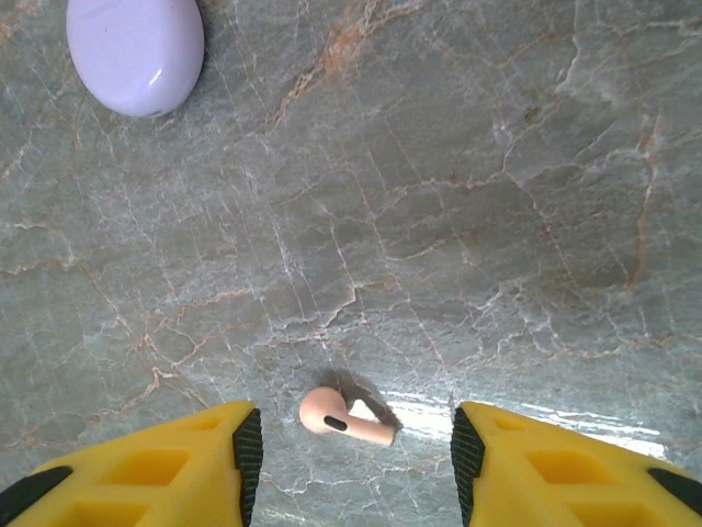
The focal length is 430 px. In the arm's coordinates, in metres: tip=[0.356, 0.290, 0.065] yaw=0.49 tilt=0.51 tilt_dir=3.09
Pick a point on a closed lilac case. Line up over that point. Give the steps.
Closed lilac case: at (136, 53)
Where the gripper would land: (420, 346)
Error right in the picture ~ -0.085 m
Error up in the picture ~ 0.089 m
Picture right, in the arm's axes = (cos(yaw), sin(yaw)) = (cos(0.49), sin(0.49)) = (0.882, 0.471)
Picture up, in the arm's axes = (-sin(yaw), cos(yaw)) = (-0.471, 0.882)
Move = error right * picture right + error up * picture up = -0.085 * (0.882, 0.471) + 0.089 * (-0.471, 0.882) = (-0.117, 0.038) m
Goal = tip + move = (0.356, 0.290) + (-0.117, 0.038) = (0.239, 0.328) m
Distance to move = sqrt((-0.117)**2 + 0.038**2) = 0.123 m
Lined up already (within 0.02 m)? 0.123 >= 0.02, so no
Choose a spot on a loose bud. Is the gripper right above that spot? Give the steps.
Loose bud: at (343, 417)
Where the gripper would land: (420, 346)
Error right in the picture ~ -0.023 m
Error up in the picture ~ -0.026 m
Picture right, in the arm's axes = (cos(yaw), sin(yaw)) = (cos(0.49), sin(0.49)) = (0.882, 0.471)
Picture up, in the arm's axes = (-sin(yaw), cos(yaw)) = (-0.471, 0.882)
Move = error right * picture right + error up * picture up = -0.023 * (0.882, 0.471) + (-0.026) * (-0.471, 0.882) = (-0.008, -0.034) m
Goal = tip + move = (0.356, 0.290) + (-0.008, -0.034) = (0.348, 0.256) m
Distance to move = sqrt((-0.008)**2 + (-0.034)**2) = 0.035 m
Lined up (within 0.02 m)? 0.035 >= 0.02, so no
